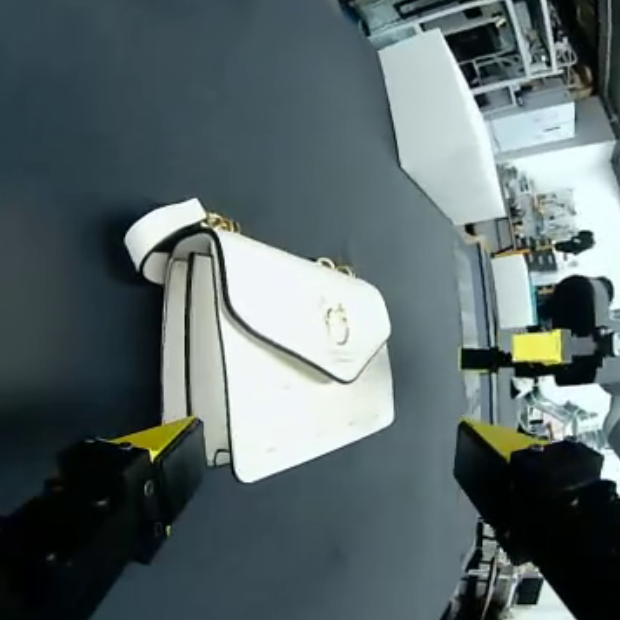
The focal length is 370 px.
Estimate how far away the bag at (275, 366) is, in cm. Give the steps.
Real size ≈ 13.3 cm
Opposite edges: (248, 237), (296, 466)
Apparent size = √((296 - 248)² + (466 - 237)²) = 234 px
Depth = focal length × real size / apparent size = 370 × 13.3 / 234 = 21.0 cm
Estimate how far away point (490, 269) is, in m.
1.470
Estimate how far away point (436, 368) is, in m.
0.626
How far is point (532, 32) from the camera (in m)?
2.858
